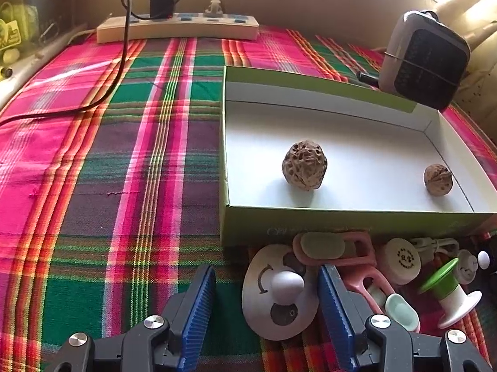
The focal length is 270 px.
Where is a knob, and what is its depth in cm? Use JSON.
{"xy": [288, 282], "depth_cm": 10.4}
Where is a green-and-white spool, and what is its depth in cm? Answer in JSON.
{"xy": [454, 294], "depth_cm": 11.7}
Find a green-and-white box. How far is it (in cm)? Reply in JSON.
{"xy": [352, 217], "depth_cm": 12.5}
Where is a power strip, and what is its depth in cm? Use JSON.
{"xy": [179, 27], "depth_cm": 31.3}
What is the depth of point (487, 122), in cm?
57.3
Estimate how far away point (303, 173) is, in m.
0.156
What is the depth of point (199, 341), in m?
0.082
